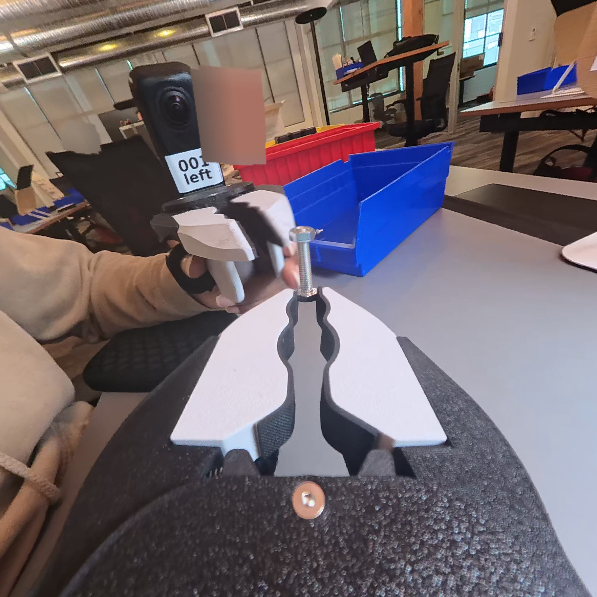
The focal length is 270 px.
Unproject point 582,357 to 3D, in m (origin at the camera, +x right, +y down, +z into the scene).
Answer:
(0.216, 0.044, 0.197)

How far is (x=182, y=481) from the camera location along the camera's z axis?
0.06 meters

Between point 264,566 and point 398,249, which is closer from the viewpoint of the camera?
point 264,566

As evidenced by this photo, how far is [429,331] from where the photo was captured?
0.26m

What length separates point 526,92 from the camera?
1.81m

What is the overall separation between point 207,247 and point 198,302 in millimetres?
189

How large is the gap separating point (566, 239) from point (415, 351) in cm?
38.1

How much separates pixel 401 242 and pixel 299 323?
8.63 inches

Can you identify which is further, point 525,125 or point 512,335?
point 525,125

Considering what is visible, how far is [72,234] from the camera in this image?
3.54m

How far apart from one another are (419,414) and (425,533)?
2.7 cm

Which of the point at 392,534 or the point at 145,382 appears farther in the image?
the point at 145,382

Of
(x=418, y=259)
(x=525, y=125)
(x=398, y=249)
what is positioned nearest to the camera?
(x=418, y=259)

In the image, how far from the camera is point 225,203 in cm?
21.0

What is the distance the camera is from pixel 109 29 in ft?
13.98

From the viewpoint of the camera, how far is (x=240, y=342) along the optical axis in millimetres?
93

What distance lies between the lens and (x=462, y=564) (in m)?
0.04

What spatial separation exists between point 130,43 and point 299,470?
279.15 inches

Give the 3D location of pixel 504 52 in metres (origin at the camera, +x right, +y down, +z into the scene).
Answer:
(2.759, -3.279, 3.669)

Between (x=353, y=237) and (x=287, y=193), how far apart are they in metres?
0.14

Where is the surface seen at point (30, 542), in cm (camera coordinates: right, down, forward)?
(-18.2, 16.6, 18.7)

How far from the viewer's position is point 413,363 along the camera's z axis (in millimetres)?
82

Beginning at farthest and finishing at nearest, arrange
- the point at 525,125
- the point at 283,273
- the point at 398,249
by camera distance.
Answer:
the point at 525,125 → the point at 398,249 → the point at 283,273
